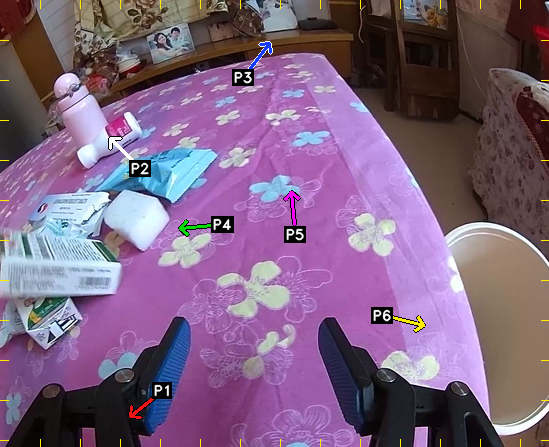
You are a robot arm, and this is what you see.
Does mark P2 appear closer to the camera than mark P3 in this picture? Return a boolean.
true
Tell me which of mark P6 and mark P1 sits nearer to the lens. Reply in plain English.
Checking mark P6 against mark P1, the one with less depth is mark P1.
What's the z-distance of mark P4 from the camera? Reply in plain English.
Mark P4 appears at a camera distance of 22.4 cm.
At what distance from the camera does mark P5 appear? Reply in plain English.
Relative to the camera, mark P5 sits at a depth of 23.3 cm.
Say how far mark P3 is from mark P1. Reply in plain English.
Measured point to point, mark P3 and mark P1 are 143.5 cm apart.
